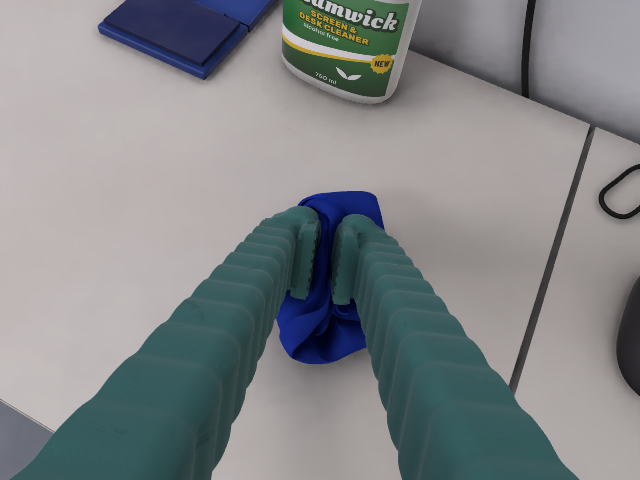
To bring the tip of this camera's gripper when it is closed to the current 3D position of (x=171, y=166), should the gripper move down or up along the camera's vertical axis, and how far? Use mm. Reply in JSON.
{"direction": "up", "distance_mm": 63}

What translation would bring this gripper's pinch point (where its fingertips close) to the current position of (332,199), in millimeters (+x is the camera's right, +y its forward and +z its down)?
(4, 5, -32)

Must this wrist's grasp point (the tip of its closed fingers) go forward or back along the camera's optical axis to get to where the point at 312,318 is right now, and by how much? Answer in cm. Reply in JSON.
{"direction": "back", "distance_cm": 2.8}

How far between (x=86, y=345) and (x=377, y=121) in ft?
0.915

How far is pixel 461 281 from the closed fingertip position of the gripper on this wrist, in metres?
0.119

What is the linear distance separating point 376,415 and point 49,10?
445mm

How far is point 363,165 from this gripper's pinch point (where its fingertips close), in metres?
0.132

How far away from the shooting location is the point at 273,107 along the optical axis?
1.423 feet

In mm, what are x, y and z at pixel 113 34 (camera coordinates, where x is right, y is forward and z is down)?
(-179, 449, -178)

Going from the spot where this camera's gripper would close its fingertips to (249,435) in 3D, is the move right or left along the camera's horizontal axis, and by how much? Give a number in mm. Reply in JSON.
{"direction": "left", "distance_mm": 44}

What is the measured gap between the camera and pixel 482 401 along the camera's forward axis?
0.385 feet

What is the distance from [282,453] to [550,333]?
0.644 ft

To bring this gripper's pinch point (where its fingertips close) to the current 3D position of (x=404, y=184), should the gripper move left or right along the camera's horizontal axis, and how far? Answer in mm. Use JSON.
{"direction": "right", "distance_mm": 63}

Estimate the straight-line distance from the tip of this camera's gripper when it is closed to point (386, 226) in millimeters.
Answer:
96

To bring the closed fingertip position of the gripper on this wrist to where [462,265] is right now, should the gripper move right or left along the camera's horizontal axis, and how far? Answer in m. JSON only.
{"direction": "right", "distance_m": 0.100}

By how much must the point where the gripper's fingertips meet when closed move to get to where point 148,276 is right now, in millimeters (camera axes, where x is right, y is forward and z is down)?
(-118, 45, 17)

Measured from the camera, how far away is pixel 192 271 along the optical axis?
0.353 m

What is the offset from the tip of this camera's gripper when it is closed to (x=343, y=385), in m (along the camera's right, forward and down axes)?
(0.012, 0.021, 0.083)

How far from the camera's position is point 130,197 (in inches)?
14.87

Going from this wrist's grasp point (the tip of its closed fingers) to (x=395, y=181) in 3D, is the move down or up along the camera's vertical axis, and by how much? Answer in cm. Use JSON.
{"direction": "up", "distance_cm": 5.3}
